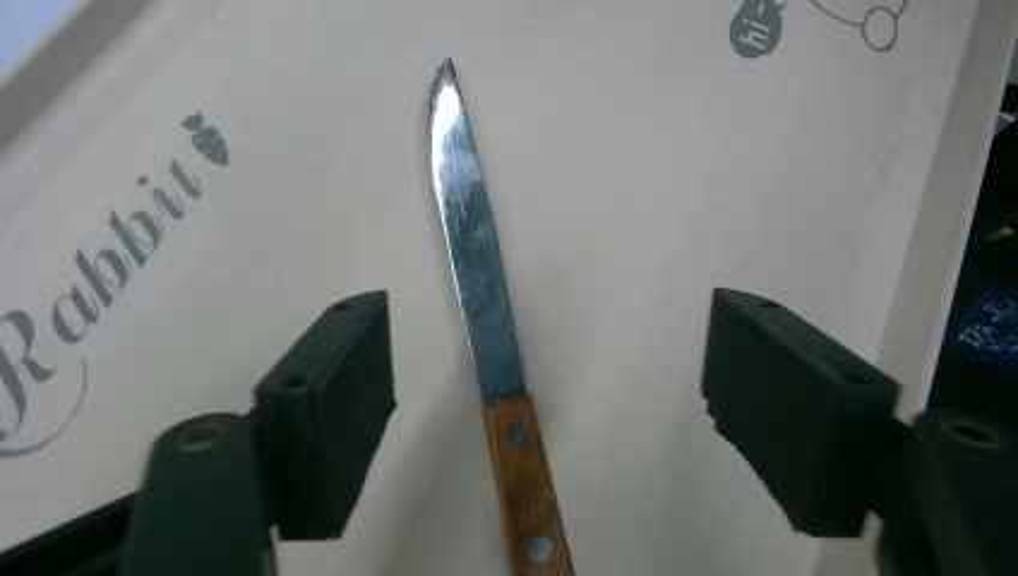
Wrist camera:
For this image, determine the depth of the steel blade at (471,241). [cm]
approx. 15 centimeters

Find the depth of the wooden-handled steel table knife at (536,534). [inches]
approx. 5 inches

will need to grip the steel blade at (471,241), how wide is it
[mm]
approx. 15 millimeters

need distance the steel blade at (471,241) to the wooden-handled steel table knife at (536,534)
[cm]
approx. 8 centimeters

